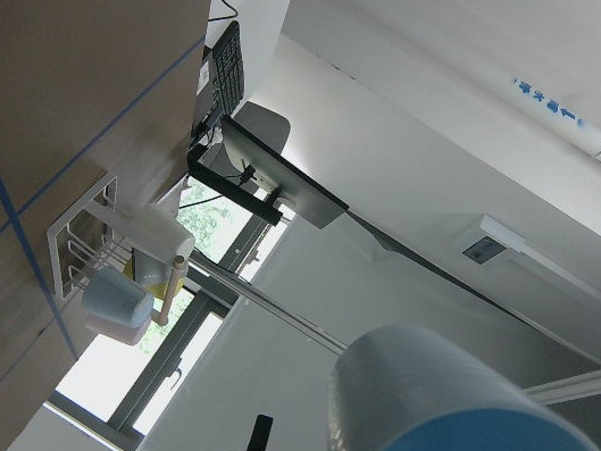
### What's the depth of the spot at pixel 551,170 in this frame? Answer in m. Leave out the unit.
2.46

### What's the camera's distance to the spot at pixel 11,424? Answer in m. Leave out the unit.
1.09

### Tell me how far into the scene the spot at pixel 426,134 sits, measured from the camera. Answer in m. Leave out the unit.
2.42

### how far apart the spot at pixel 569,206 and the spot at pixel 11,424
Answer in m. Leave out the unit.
2.30

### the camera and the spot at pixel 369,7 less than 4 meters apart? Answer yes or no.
yes

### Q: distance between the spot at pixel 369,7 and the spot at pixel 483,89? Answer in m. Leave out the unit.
0.66

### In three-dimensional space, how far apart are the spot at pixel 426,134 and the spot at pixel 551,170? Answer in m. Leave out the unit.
0.61

